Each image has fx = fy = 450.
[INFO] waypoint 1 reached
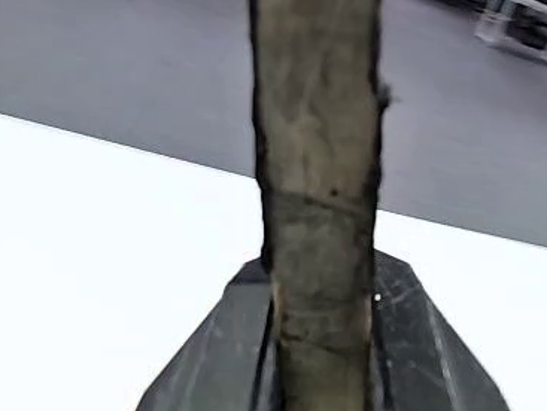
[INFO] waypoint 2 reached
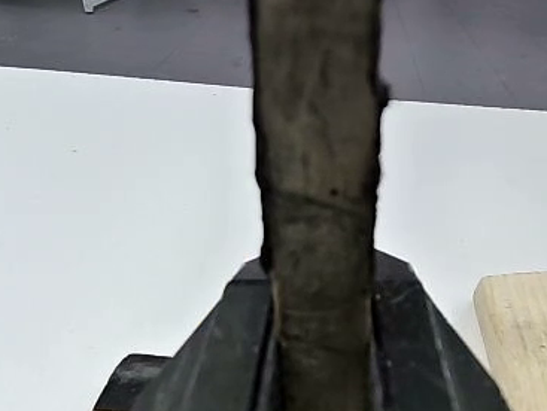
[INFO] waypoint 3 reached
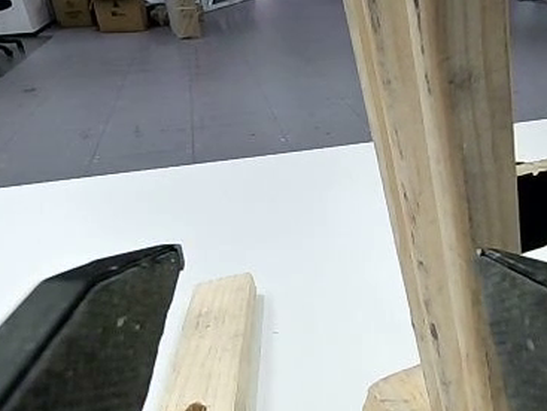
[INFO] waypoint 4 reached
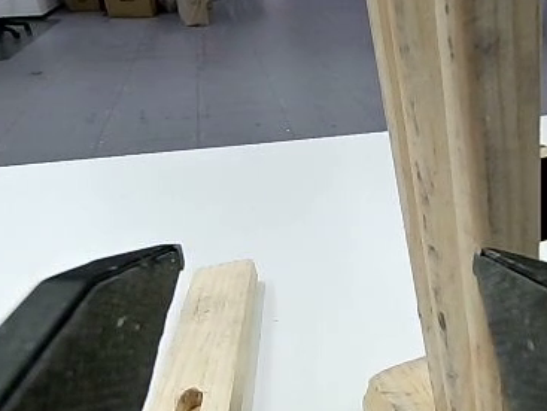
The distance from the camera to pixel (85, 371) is 2.7 inches.
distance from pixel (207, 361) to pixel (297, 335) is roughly 2.3 inches
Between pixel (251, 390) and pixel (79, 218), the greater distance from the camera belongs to pixel (79, 218).
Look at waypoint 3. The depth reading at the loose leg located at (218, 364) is 8.8 inches.
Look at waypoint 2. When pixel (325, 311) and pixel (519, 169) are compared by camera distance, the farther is pixel (519, 169).
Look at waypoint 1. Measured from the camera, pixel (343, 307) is 2.4 inches away.
